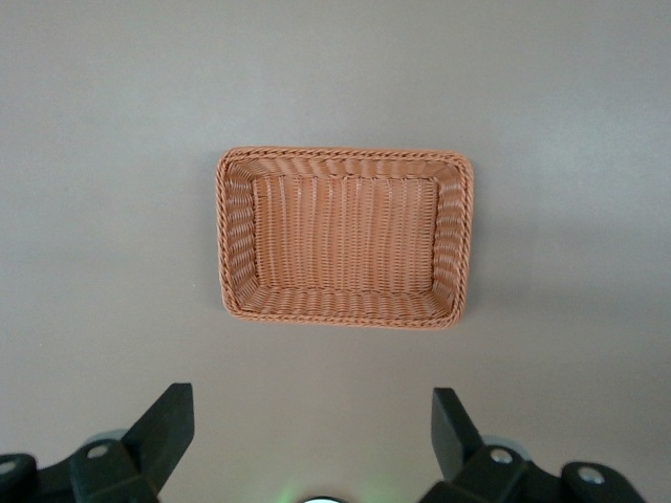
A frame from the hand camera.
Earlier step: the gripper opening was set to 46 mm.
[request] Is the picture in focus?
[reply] Yes, the picture is mostly sharp and clear.
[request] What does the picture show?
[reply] A rectangular brown woven basket sits on a plain grey surface, with black gripper fingers at the bottom edge.
[request] How far away from the viewer does the empty brown wicker basket at <341, 154> sit?
[reply] I'd say 0.535 m.
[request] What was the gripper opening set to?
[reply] 46 mm
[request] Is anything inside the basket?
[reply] No, the basket is empty.
